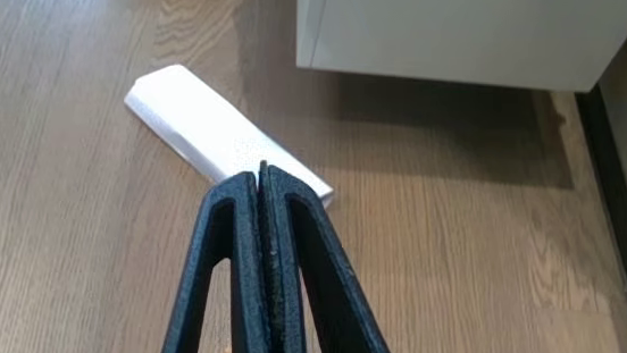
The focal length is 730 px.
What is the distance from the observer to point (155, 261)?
2.816 ft

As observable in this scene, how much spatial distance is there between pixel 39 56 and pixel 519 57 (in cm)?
64.8

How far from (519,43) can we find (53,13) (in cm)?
66.0

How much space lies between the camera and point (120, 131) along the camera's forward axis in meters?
0.970

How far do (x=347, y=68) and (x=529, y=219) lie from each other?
12.08 inches

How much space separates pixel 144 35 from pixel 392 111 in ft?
1.247

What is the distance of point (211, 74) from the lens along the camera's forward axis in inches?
41.82

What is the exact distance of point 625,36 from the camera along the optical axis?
932 millimetres

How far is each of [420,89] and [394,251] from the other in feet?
0.951

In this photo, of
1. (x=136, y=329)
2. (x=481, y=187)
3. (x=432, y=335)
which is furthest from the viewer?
(x=481, y=187)

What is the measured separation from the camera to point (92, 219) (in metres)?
0.879

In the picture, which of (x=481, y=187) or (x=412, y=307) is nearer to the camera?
(x=412, y=307)

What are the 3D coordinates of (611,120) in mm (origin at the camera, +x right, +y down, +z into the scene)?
(383, -71, 1040)

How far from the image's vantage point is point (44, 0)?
110.1cm

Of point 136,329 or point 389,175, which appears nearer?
point 136,329

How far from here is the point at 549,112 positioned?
3.682ft

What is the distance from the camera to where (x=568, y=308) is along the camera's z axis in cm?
92.3

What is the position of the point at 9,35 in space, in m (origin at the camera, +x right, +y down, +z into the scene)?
(-0.450, -0.210, 1.042)

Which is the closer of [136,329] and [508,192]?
[136,329]

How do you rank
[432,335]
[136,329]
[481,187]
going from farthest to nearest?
[481,187] > [432,335] > [136,329]

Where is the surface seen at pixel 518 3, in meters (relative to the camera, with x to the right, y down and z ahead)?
(0.225, -0.194, 0.887)

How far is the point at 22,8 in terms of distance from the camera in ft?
3.551

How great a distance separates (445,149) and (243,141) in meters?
0.285
